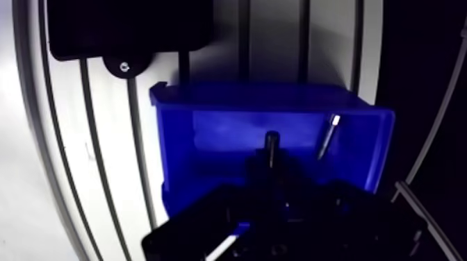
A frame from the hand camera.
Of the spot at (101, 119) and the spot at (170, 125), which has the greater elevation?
The spot at (170, 125) is higher.
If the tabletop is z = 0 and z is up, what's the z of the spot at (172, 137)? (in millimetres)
Its height is 30 mm.
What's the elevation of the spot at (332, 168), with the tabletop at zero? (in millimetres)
Its height is 15 mm.
